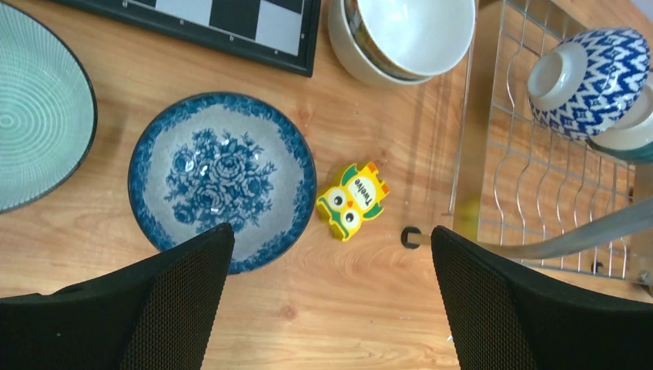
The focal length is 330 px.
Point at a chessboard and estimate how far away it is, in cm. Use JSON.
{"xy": [264, 30], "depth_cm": 26.4}
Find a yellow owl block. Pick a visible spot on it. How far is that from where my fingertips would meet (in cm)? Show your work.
Where the fingertips would meet: at (330, 230), depth ≈ 14.9 cm
Yellow owl block: at (347, 206), depth ≈ 29.7 cm
Ahead = object depth - fingertip depth = 29.7 - 14.9 = 14.8 cm
Right of the fingertips ≈ 1.4 cm
Down from the fingertips ≈ -0.3 cm
Straight-line distance = √(ahead² + right² + down²) = √(14.8² + 1.4² + (-0.3)²) = 14.9 cm
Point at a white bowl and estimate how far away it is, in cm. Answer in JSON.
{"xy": [356, 63], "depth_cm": 27.1}
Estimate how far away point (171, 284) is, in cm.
9.2
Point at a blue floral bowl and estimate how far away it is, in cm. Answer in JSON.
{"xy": [223, 166], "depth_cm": 25.7}
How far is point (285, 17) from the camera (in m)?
0.272
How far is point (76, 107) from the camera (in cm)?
19.8
